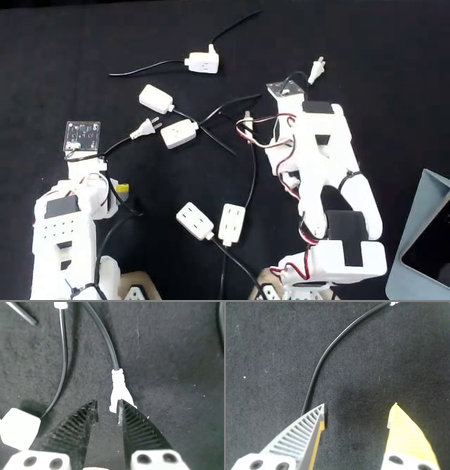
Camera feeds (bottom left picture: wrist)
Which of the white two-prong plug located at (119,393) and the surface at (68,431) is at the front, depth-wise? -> The surface at (68,431)
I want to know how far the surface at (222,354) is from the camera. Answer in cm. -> 12.1 cm
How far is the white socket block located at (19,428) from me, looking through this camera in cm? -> 15.1 cm
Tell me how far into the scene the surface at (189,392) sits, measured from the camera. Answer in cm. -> 13.9 cm
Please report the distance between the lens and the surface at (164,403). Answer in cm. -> 14.8 cm
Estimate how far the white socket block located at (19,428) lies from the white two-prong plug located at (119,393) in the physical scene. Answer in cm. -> 10.0 cm
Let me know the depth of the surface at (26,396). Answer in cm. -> 15.2 cm
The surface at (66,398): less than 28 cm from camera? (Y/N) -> Y
